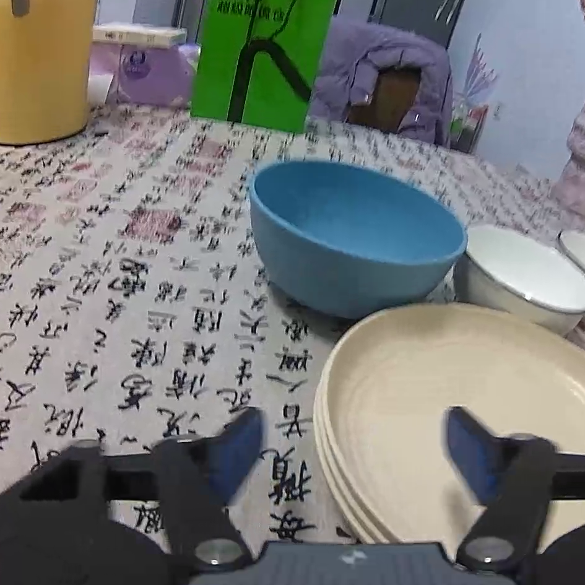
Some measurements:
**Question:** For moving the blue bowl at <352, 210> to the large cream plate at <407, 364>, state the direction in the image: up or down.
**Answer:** Down.

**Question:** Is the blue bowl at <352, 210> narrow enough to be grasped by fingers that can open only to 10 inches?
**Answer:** Yes.

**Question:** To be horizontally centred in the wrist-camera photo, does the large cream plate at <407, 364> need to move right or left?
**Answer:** Left.

